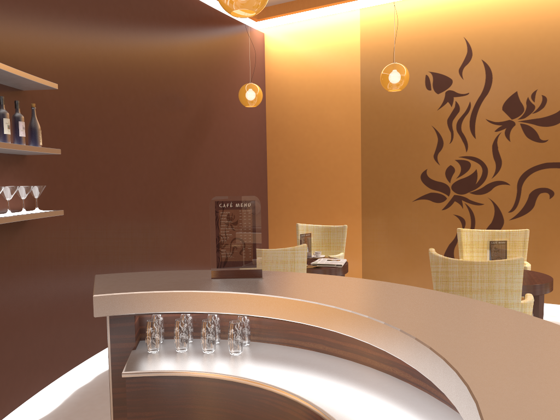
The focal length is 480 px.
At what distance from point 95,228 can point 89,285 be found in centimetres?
49

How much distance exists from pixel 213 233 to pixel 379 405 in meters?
1.18

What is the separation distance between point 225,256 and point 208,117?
13.0 feet

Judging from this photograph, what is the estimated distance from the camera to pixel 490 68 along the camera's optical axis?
578cm

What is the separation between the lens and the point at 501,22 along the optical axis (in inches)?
224

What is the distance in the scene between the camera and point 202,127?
6.00 meters

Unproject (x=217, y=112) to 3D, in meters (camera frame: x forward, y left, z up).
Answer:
(6.29, 0.81, 1.27)

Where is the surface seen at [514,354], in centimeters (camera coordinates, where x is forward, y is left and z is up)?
(133, -64, -40)

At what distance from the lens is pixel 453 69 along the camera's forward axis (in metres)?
5.99

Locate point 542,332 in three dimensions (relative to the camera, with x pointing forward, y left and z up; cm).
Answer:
(152, -82, -38)

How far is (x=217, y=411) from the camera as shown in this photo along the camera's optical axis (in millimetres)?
1968

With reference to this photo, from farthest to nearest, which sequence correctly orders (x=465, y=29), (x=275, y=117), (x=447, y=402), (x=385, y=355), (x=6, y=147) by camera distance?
(x=275, y=117) → (x=465, y=29) → (x=6, y=147) → (x=385, y=355) → (x=447, y=402)

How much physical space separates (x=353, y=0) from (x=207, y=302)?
5.20 m

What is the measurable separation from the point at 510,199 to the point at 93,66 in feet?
15.6

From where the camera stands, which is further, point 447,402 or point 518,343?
point 447,402

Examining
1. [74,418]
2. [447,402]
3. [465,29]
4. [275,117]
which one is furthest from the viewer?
[275,117]

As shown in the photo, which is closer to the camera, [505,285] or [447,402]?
[447,402]

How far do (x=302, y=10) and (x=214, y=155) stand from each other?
229cm

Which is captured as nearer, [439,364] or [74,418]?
[439,364]

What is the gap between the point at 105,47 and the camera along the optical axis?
4382 mm

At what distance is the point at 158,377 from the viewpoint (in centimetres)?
200

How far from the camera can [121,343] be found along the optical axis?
2.23m

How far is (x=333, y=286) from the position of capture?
2209mm
